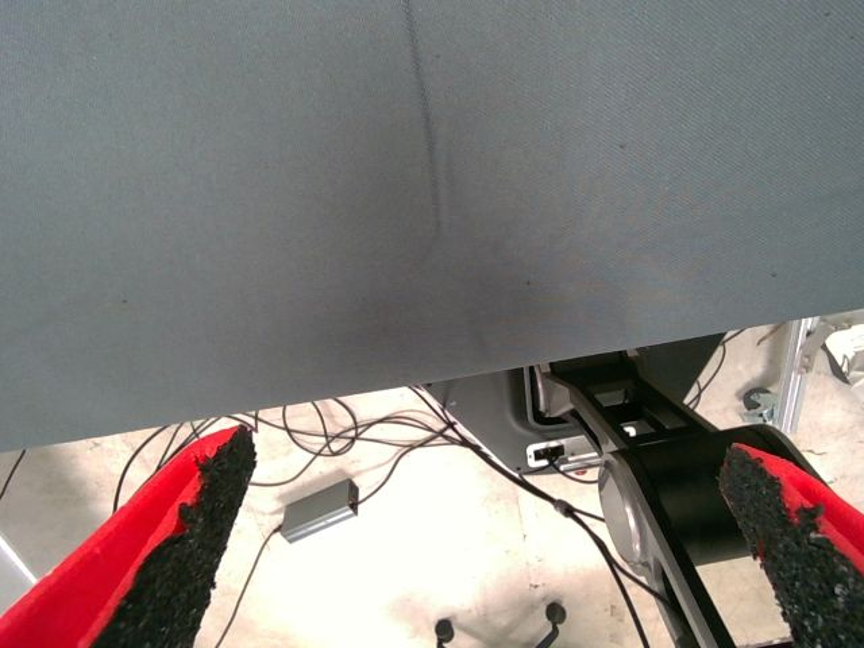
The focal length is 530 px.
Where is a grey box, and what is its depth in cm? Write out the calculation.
Pixel: (331, 505)
Edge pixels: (282, 526), (357, 494)
Size in pixels = sqrt((357 - 282)**2 + (526 - 494)**2) = 82 px
Real size ~ 22.3 cm
Distance = focal length * real size / size in pixels = 530 * 22.3 / 82 = 144.1 cm
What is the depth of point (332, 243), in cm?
20.2
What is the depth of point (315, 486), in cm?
142.6
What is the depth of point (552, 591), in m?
1.72
